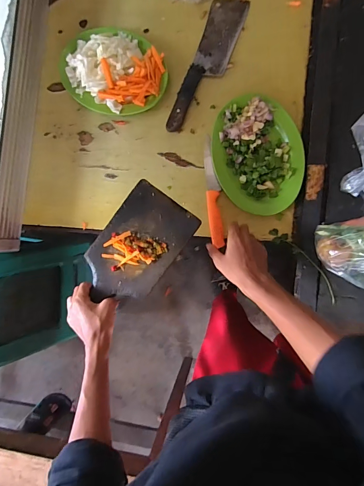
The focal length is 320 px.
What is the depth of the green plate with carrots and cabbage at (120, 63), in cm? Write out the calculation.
Edges: (61, 73), (168, 73)
True size across the line of sight ~ 23.0 cm
Apparent size = 168 - 61 = 107 px
Distance from the camera = focal length * true size / apparent size = 320 * 23.0 / 107 = 68.8 cm
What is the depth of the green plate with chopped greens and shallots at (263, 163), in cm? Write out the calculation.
Edges: (257, 95), (257, 215)
True size across the line of sight ~ 24.1 cm
Apparent size = 215 - 95 = 120 px
Distance from the camera = focal length * true size / apparent size = 320 * 24.1 / 120 = 64.3 cm
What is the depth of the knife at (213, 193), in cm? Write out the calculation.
Edges: (209, 137), (218, 249)
True size across the line of sight ~ 23.7 cm
Apparent size = sqrt((218 - 209)**2 + (249 - 137)**2) = 112 px
Distance from the camera = focal length * true size / apparent size = 320 * 23.7 / 112 = 67.7 cm
